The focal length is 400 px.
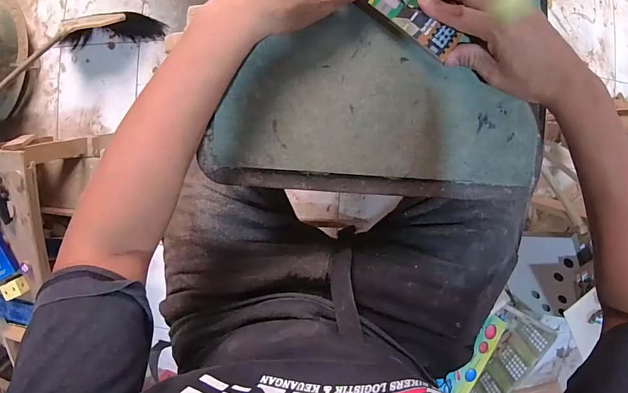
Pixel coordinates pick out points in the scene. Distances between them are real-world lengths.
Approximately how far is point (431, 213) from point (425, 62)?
197 mm

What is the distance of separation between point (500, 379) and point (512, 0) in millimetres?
1189

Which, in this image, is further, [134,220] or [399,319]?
[399,319]

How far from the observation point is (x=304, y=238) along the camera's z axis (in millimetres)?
475

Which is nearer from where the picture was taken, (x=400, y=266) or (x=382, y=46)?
(x=382, y=46)

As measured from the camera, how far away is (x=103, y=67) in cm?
101.5

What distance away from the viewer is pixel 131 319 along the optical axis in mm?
269

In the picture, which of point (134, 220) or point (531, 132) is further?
point (531, 132)

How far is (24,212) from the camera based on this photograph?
60.1 cm

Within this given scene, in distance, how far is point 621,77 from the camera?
985mm

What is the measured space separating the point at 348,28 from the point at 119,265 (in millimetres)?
295

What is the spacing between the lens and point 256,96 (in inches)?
14.60

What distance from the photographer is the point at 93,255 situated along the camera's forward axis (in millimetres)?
278

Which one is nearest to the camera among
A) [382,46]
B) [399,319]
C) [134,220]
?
[134,220]

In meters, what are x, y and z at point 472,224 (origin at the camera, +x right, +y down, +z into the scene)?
(0.190, 0.036, 0.455)

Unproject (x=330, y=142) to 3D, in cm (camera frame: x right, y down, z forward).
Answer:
(1.6, -5.2, 37.9)

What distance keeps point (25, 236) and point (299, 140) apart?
0.59 metres

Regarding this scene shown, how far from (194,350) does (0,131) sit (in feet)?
3.86

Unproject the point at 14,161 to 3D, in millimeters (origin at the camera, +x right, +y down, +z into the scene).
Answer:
(-548, -50, 575)

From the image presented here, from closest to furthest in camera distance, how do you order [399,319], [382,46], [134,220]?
[134,220], [382,46], [399,319]

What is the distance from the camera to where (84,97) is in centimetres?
103.3

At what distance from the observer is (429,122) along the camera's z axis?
0.37 m

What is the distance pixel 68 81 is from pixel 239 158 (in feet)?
3.25
